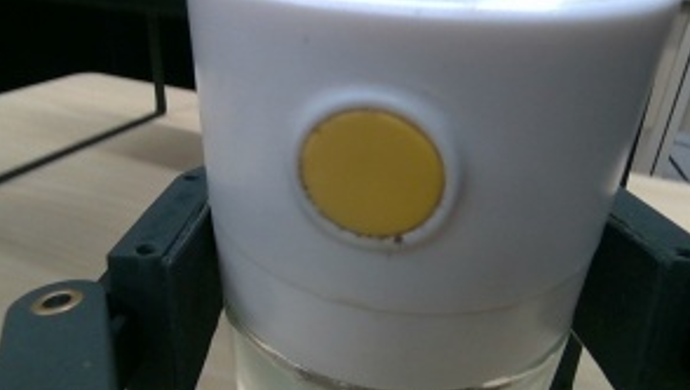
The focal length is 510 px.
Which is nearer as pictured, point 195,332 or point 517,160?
point 517,160

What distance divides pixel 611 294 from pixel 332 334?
0.147 ft

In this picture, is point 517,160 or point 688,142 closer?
point 517,160

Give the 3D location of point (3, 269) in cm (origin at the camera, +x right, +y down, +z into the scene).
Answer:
(-18.9, 4.1, 28.1)

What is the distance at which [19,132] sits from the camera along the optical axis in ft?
1.45

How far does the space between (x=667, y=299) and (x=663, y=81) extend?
1.46 m

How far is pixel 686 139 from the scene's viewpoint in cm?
131.5

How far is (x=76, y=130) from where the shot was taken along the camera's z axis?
0.46 m

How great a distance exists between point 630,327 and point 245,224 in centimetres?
5.6

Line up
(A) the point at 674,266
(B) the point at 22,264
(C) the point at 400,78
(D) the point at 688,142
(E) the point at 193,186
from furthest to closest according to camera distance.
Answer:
(D) the point at 688,142 → (B) the point at 22,264 → (E) the point at 193,186 → (A) the point at 674,266 → (C) the point at 400,78

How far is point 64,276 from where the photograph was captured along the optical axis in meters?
0.28

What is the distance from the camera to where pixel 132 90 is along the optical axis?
0.56 m

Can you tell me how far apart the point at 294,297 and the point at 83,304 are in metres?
0.03

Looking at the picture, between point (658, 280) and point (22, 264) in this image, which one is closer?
point (658, 280)

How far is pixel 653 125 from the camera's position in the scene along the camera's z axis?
132.5 cm

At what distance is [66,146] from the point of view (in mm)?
428

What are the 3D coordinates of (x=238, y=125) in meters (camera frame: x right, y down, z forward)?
(-0.012, -0.008, 0.055)

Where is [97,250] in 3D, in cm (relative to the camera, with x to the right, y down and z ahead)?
(-14.7, 3.2, 30.2)

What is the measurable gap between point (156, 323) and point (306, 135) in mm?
38

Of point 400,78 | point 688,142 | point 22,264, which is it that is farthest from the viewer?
point 688,142

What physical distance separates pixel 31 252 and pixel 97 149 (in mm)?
153

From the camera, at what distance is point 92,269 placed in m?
0.28

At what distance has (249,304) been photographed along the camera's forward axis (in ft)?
0.22
